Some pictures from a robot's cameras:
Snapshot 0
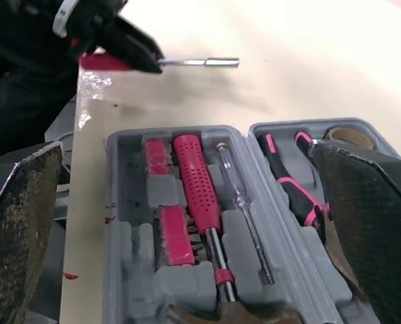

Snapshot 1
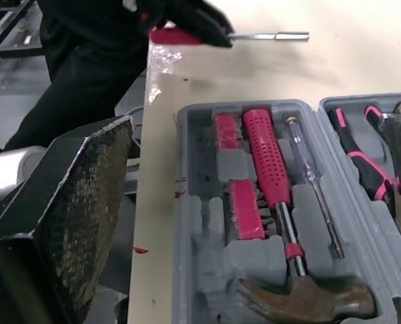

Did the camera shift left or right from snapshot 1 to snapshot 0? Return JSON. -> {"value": "right"}
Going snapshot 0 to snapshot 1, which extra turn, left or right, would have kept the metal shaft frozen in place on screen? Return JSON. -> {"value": "right"}
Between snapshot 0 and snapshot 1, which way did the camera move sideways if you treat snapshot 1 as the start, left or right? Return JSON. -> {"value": "right"}
